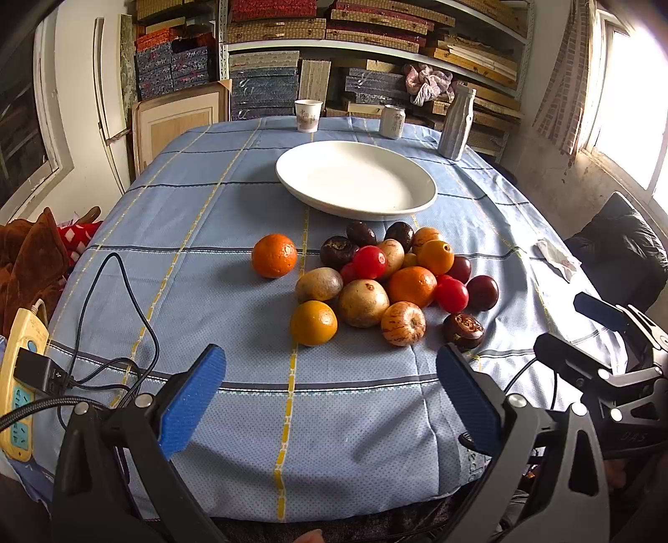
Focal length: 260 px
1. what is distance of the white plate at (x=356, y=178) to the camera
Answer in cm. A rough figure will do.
Roughly 42 centimetres.
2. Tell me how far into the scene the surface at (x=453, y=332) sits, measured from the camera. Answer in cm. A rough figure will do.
Roughly 21 centimetres.
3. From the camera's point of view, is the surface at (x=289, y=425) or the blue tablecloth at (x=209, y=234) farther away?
The blue tablecloth at (x=209, y=234).
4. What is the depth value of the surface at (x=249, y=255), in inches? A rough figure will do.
Roughly 11 inches.
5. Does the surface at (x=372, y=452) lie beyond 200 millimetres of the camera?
No.
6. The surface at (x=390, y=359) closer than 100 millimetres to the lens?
No.
